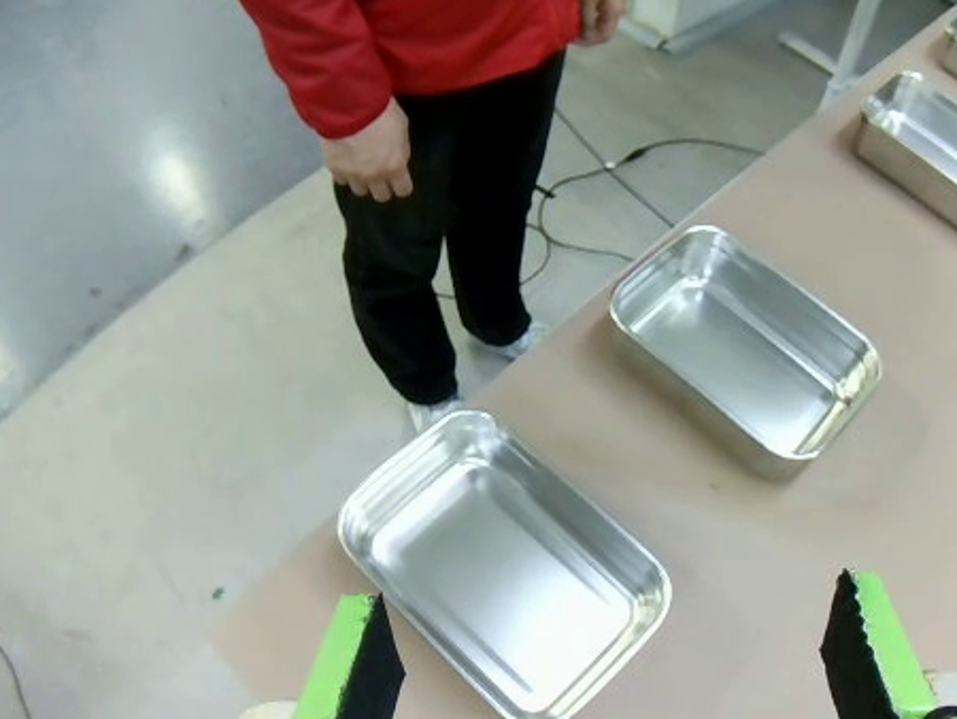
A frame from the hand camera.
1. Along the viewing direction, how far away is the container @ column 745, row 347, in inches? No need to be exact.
About 23 inches
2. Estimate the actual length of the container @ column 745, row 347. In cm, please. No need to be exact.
About 19 centimetres
